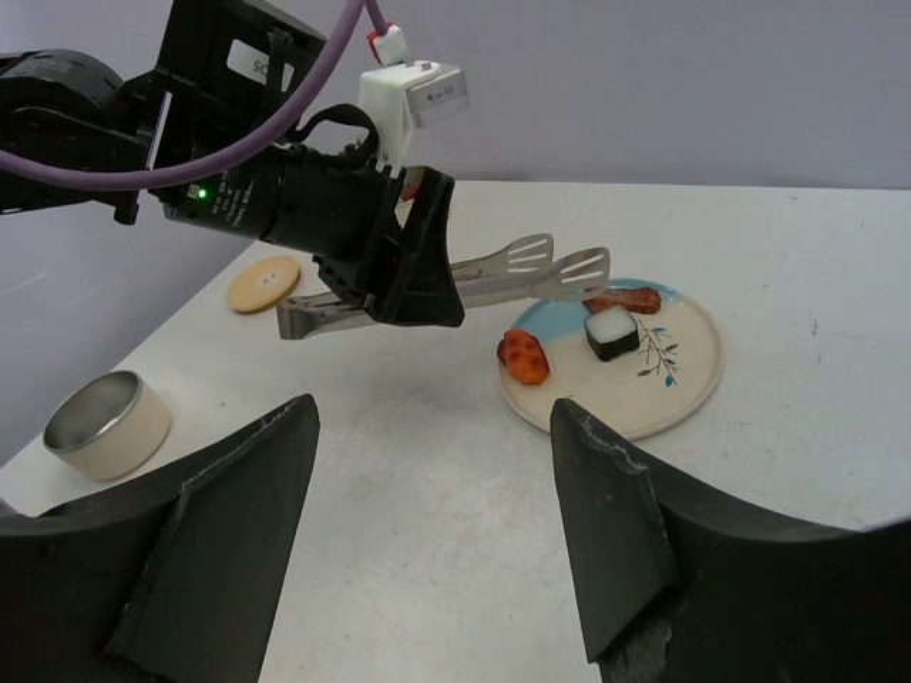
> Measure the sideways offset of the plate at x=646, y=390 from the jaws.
It's 172 mm to the right.
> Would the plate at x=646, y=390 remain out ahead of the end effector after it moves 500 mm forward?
nope
